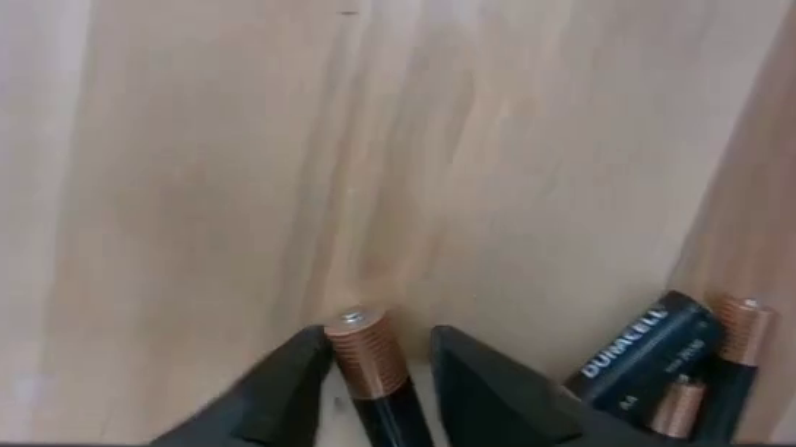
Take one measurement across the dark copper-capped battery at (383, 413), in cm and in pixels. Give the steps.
Real size ≈ 1.3 cm
Endpoints: (362, 422), (418, 401)
Size in pixels = √((418 − 362)² + (422 − 401)²) = 60 px
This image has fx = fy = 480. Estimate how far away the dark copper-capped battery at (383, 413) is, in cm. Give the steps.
Distance from the camera = focal length × real size / size in pixels = 480 × 1.3 / 60 = 10.4 cm
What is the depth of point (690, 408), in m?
0.11
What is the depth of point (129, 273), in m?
0.11
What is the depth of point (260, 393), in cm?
7.0
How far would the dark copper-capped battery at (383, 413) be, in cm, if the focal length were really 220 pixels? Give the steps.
Distance from the camera = focal length × real size / size in pixels = 220 × 1.3 / 60 = 4.8 cm
